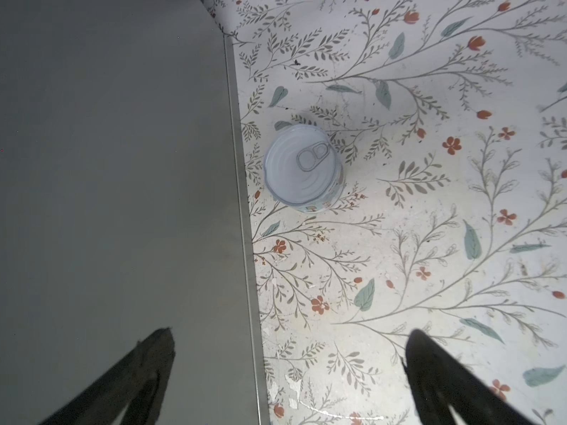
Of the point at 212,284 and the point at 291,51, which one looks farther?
the point at 291,51

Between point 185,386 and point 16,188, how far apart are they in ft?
0.506

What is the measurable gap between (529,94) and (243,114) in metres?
0.312

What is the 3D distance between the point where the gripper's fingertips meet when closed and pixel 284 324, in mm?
192

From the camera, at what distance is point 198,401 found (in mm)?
188

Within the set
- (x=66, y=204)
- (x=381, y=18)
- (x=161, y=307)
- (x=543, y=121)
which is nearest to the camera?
(x=66, y=204)

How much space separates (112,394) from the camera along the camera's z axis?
66 millimetres

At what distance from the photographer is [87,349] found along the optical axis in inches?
4.85

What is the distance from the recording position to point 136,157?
168mm

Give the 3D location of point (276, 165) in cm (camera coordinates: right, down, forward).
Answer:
(-0.7, -4.4, 23.6)

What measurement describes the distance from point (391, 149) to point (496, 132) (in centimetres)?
9.5

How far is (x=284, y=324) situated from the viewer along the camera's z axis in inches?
10.79

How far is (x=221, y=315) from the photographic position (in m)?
0.228

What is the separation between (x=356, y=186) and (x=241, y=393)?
23.1cm

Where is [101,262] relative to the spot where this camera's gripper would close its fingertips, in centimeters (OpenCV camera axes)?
(-10.2, -2.2, 4.0)

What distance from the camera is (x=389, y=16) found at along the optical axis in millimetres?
276

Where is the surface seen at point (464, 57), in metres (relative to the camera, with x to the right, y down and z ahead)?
(0.191, -0.153, 0.243)

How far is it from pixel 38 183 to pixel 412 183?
0.283 metres

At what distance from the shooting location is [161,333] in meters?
0.092

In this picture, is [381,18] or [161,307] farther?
[381,18]

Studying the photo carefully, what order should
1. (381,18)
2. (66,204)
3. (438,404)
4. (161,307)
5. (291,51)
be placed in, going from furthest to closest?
(291,51) → (381,18) → (161,307) → (66,204) → (438,404)

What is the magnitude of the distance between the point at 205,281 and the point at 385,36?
321 millimetres

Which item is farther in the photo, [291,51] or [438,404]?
[291,51]

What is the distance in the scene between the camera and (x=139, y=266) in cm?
15.7

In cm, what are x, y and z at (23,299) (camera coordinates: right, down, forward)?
(-10.9, 3.4, 10.4)

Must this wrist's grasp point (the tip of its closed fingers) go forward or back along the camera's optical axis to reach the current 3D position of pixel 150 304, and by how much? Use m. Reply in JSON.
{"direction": "forward", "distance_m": 0.065}

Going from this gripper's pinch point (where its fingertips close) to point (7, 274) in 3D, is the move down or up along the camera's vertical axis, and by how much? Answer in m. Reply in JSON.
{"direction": "up", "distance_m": 0.025}
